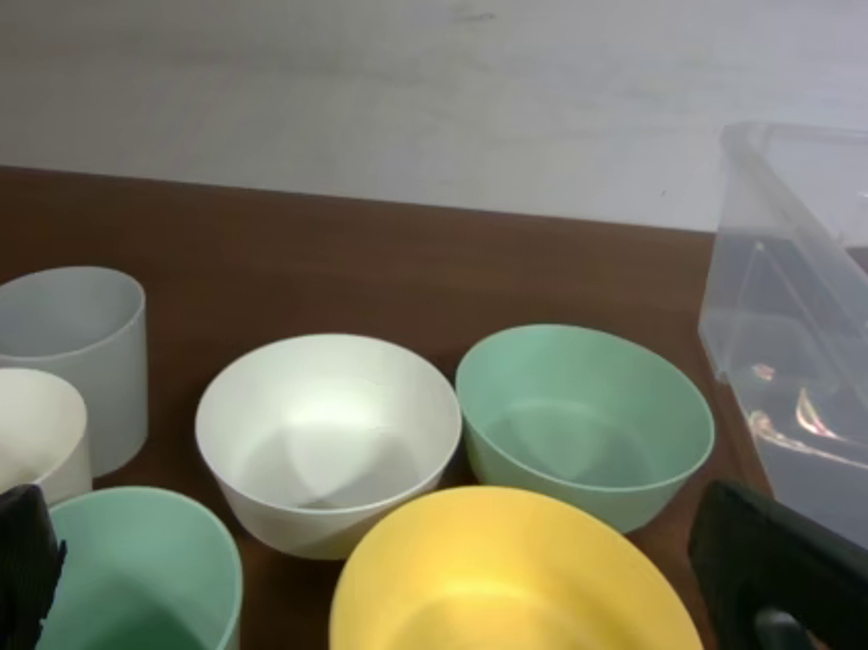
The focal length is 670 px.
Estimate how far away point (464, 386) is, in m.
0.339
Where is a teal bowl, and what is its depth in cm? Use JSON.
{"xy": [148, 589], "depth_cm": 22.3}
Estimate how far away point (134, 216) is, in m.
0.587
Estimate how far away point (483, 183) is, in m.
0.614
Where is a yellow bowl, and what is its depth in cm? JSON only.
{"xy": [491, 569], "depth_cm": 26.6}
